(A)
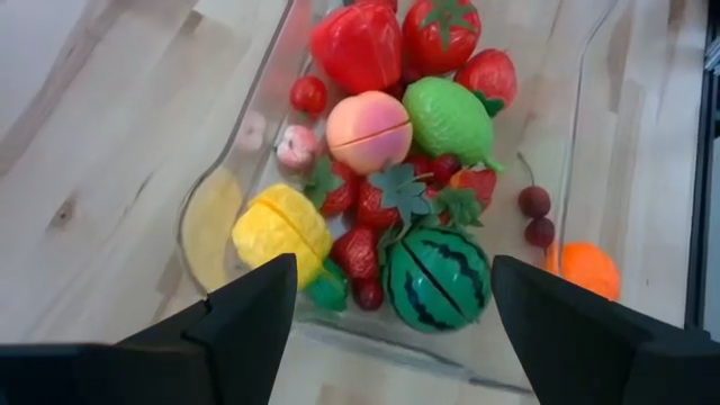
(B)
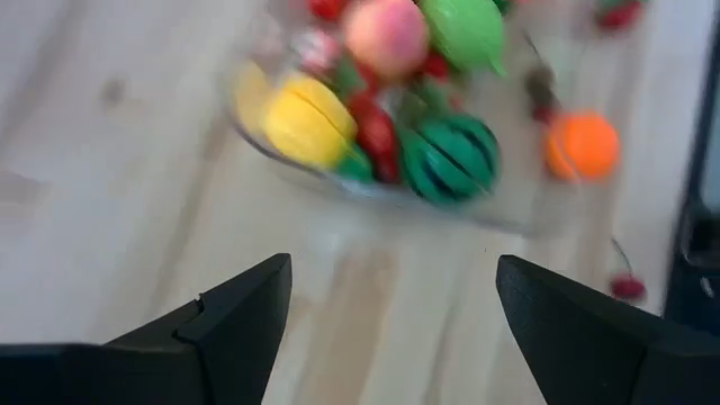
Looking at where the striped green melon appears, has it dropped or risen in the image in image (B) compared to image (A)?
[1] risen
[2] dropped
1
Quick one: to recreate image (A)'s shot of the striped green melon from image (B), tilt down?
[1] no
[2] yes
1
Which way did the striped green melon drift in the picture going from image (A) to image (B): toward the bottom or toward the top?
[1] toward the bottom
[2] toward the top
2
